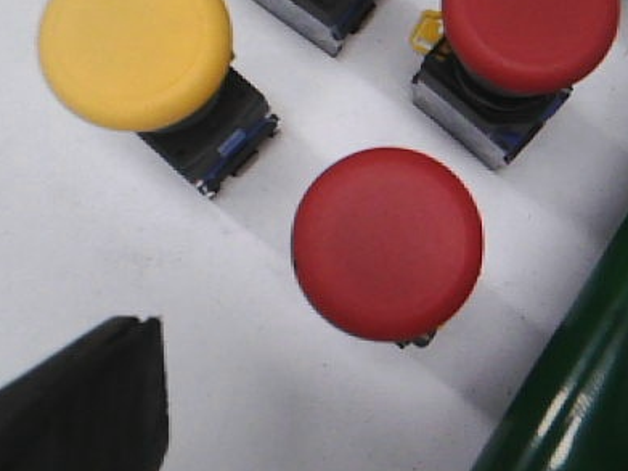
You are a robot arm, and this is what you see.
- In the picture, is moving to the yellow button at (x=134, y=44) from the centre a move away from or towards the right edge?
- Away from
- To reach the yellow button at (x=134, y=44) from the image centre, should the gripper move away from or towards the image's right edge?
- Away from
